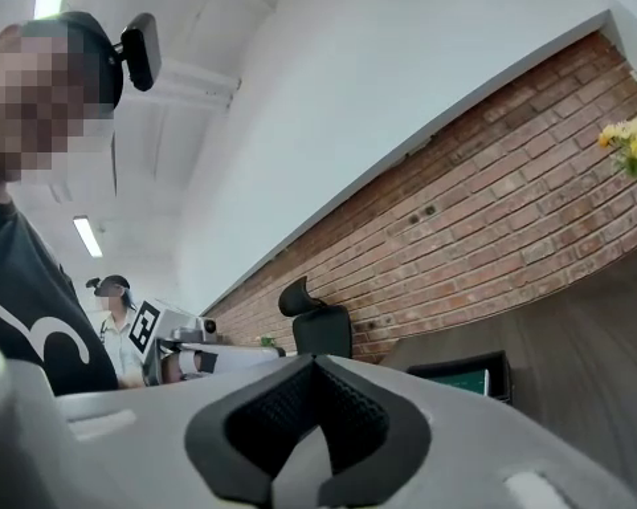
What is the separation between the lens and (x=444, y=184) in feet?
2.065

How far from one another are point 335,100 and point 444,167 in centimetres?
51.5

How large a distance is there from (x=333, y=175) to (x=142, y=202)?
295.6 cm

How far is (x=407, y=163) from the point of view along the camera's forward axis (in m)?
0.705

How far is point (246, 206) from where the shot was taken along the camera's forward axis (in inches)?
50.70

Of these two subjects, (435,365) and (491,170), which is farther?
(491,170)

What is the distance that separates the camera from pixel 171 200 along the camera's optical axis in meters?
2.477

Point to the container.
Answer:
(493, 359)

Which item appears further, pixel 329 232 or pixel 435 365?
pixel 329 232

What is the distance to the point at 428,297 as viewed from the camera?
712mm

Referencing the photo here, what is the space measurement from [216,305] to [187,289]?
109.9cm

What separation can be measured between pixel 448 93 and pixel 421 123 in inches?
5.16

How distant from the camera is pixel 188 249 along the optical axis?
8.424 feet

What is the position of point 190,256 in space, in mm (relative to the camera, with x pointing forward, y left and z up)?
(2561, 1829, -18)

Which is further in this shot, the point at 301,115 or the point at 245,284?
the point at 245,284

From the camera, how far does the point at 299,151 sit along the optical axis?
2.959ft

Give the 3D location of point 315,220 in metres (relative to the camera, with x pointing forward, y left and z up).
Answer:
(0.957, 0.013, 0.163)

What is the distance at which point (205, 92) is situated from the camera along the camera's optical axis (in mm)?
1164
